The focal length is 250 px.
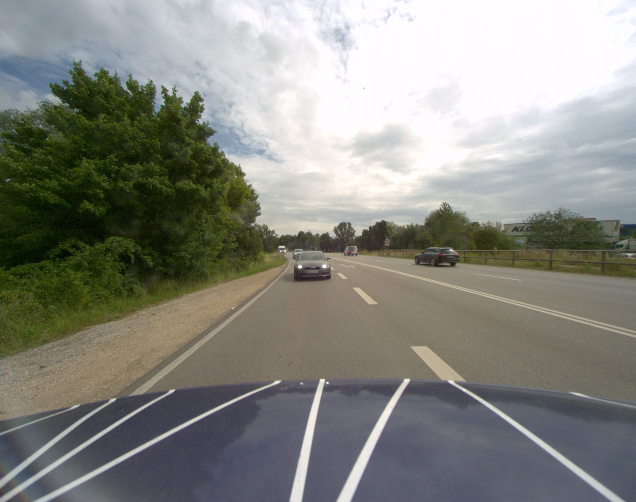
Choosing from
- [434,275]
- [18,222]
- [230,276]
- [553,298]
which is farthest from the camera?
[230,276]

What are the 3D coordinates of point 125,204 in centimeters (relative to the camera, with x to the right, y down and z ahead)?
(-746, -180, 991)

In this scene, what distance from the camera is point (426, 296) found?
816 cm

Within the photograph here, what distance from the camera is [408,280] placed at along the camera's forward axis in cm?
1224

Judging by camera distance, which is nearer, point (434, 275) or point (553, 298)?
point (553, 298)

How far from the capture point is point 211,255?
13.7 meters

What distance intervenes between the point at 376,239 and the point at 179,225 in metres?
53.4

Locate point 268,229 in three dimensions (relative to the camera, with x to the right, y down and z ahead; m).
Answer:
(-10.94, -4.77, 55.58)

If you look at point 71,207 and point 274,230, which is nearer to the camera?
point 71,207

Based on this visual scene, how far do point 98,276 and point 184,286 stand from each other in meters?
4.14

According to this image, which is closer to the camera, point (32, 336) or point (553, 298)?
point (32, 336)

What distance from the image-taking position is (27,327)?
5863mm

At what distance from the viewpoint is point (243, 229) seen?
73.7ft

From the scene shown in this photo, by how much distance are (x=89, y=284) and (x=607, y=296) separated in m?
16.1

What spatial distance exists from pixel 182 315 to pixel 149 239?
8.42 metres

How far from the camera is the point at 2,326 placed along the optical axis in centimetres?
545

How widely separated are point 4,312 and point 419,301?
1074 cm

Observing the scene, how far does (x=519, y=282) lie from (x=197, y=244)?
52.8ft

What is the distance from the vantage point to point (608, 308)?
605 centimetres

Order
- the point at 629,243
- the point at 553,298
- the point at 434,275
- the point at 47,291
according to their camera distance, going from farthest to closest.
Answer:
the point at 629,243, the point at 434,275, the point at 553,298, the point at 47,291

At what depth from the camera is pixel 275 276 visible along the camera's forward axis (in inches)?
650

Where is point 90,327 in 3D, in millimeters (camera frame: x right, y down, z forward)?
(-5828, 1968, 6518)

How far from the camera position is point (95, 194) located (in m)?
8.51
